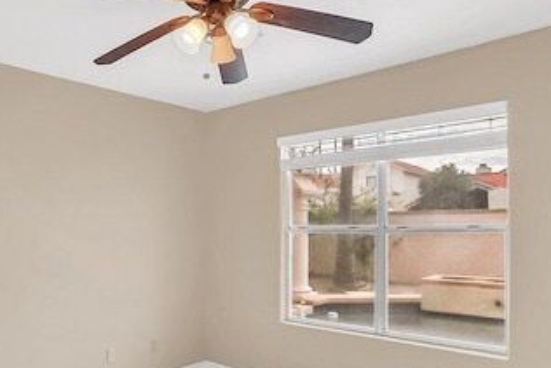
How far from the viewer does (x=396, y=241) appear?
3847 millimetres

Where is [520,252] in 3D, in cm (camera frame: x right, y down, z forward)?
(145, 45, 328)

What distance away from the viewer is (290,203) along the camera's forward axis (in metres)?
4.35

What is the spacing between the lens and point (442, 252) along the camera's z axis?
3.67 m

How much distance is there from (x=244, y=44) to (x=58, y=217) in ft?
6.95

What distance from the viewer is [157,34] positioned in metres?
2.16

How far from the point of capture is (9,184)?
10.1 feet

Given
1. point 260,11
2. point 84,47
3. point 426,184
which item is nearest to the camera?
point 260,11

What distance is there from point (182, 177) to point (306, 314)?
1.74 m

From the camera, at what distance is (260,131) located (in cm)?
447

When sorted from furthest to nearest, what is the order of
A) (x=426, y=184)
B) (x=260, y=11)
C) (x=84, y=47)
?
(x=426, y=184)
(x=84, y=47)
(x=260, y=11)

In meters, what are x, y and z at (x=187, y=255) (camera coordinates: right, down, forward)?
(-0.89, 0.71, 4.53)

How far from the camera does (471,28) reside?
3.24 meters

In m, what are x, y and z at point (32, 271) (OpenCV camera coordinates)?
(-1.82, 0.65, 3.18)

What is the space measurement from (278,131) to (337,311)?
1.64 meters

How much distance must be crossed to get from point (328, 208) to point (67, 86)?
7.80ft

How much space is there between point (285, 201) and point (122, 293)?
1.66m

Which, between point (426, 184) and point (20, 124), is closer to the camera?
point (20, 124)

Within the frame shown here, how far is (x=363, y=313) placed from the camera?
392 centimetres

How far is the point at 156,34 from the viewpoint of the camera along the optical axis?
2.16 m

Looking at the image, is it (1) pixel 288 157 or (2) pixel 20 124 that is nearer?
(2) pixel 20 124

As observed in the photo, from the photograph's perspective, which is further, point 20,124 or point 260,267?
point 260,267

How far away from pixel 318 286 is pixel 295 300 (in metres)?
0.24
